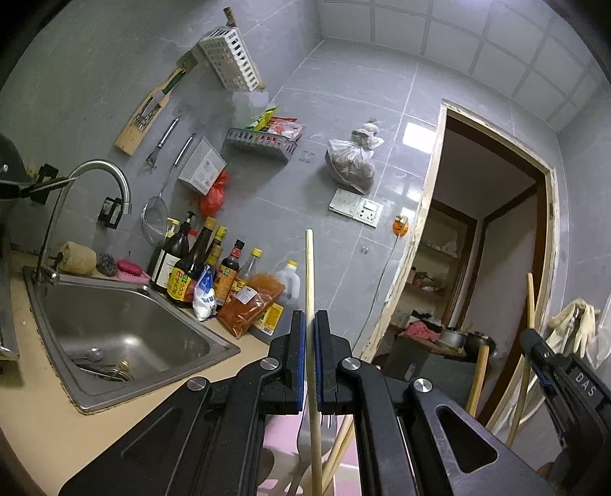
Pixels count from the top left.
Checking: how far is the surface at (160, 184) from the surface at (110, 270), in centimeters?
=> 30.2 cm
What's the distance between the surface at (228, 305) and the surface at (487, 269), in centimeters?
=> 184.9 cm
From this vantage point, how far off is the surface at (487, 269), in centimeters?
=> 146.1 cm
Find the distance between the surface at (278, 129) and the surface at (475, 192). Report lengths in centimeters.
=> 173.4 cm
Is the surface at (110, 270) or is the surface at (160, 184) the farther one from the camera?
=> The surface at (160, 184)
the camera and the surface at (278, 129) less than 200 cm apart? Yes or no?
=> Yes
